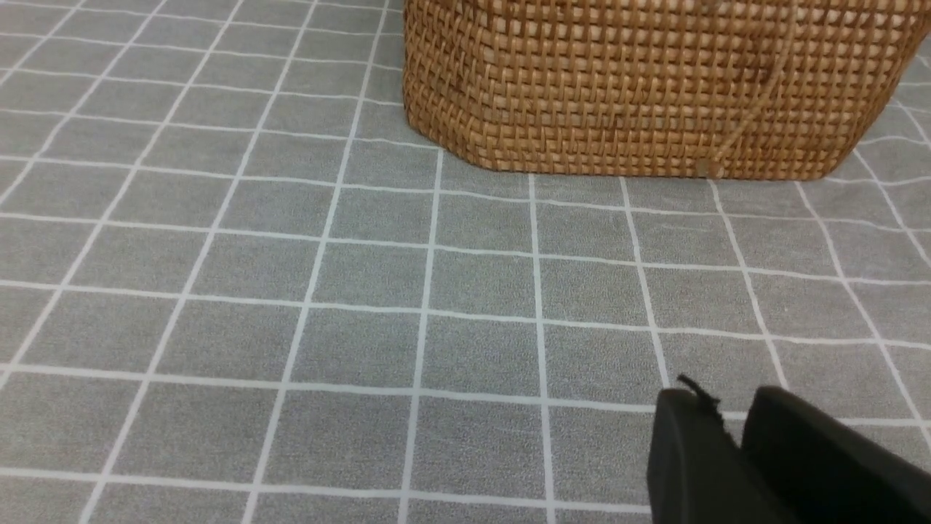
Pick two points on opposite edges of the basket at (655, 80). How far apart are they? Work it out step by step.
Actual size ≈ 24.2 cm
Edge pixels: (403, 90), (894, 90)
Apparent size = 894 - 403 = 491 px
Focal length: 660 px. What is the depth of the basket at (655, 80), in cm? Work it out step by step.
Depth = focal length * actual size / apparent size = 660 * 24.2 / 491 = 32.5 cm
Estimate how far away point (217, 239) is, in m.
0.28
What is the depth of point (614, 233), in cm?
31.0
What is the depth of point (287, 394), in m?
0.23
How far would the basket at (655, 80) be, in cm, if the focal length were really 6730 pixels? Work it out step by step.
Depth = focal length * actual size / apparent size = 6730 * 24.2 / 491 = 331.7 cm
